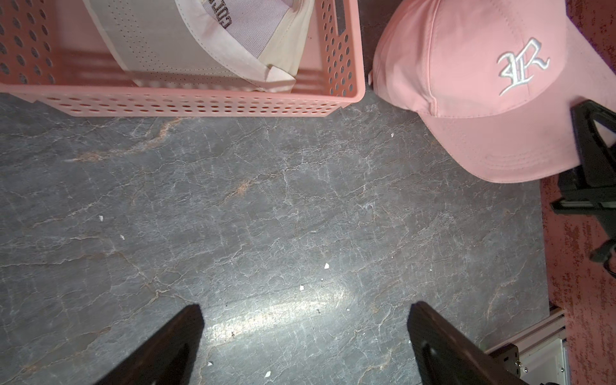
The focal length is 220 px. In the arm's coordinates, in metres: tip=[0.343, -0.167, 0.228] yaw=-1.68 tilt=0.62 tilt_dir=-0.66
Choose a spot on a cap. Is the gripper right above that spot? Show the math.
Cap: pixel (466, 83)
Where the gripper would land: (251, 238)
Error right in the image ≈ 0.217 m
Error up in the image ≈ 0.170 m
Image right, in the arm's axes = (cos(yaw), sin(yaw)) = (cos(-1.68), sin(-1.68)) = (-0.109, -0.994)
Image up, in the arm's axes = (-sin(yaw), cos(yaw)) = (0.994, -0.109)
Move = error right × image right + error up × image up = 0.217 × (-0.109, -0.994) + 0.170 × (0.994, -0.109) = (0.145, -0.234) m
Target = tip + move = (0.343, -0.167) + (0.145, -0.234) = (0.488, -0.401) m
Distance to move = √(0.145² + (-0.234)²) = 0.275 m
Lined up (within 0.02 m)? 0.275 ≥ 0.02, so no
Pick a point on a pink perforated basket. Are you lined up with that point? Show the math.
Pink perforated basket: pixel (199, 98)
Where the gripper would land: (251, 238)
Error right in the image ≈ -0.059 m
Error up in the image ≈ 0.144 m
Image right, in the arm's axes = (cos(yaw), sin(yaw)) = (cos(-1.68), sin(-1.68)) = (-0.109, -0.994)
Image up, in the arm's axes = (-sin(yaw), cos(yaw)) = (0.994, -0.109)
Move = error right × image right + error up × image up = -0.059 × (-0.109, -0.994) + 0.144 × (0.994, -0.109) = (0.150, 0.043) m
Target = tip + move = (0.343, -0.167) + (0.150, 0.043) = (0.493, -0.124) m
Distance to move = √(0.150² + 0.043²) = 0.156 m
Lined up (within 0.02 m)? 0.156 ≥ 0.02, so no
